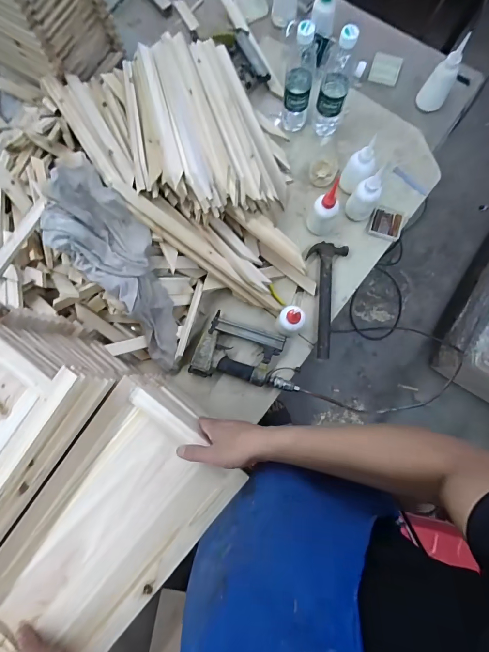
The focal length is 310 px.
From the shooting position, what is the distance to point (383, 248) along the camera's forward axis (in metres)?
0.75

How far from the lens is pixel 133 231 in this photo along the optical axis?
64.4cm

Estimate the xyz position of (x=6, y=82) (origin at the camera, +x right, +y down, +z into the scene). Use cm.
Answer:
(-62.3, -63.6, 81.7)

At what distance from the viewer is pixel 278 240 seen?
0.69 meters

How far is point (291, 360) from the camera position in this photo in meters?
0.72

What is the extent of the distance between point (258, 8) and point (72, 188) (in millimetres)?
736

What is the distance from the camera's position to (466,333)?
115.4 cm

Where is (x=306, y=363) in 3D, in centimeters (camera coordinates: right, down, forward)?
(26.2, 15.9, 132.7)

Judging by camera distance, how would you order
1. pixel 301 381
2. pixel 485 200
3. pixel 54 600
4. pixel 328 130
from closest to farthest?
pixel 54 600, pixel 328 130, pixel 301 381, pixel 485 200

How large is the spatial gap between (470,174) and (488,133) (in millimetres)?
195

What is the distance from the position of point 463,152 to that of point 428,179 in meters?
1.14

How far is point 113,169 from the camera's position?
0.63 metres

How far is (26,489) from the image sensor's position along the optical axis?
0.48 m

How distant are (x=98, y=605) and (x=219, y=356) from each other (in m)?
0.45

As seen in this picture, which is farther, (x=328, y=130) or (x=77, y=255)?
(x=328, y=130)

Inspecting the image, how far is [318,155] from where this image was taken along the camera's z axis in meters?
0.79

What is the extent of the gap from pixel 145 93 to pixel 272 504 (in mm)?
822

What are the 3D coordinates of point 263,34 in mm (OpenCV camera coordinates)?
(49, -765, 820)

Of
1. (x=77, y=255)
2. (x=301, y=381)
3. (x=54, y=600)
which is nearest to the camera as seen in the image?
(x=54, y=600)

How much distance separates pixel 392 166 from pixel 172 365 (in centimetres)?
72.2

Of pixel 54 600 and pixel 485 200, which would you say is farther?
pixel 485 200

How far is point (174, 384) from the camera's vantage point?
722mm
